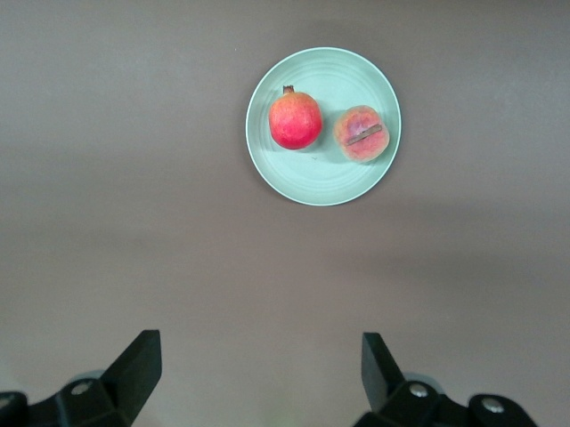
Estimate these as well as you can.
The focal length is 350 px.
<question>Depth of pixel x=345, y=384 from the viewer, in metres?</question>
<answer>0.635 m.</answer>
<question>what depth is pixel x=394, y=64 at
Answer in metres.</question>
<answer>0.498 m.</answer>
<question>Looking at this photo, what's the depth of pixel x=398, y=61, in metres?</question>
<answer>0.497 m.</answer>
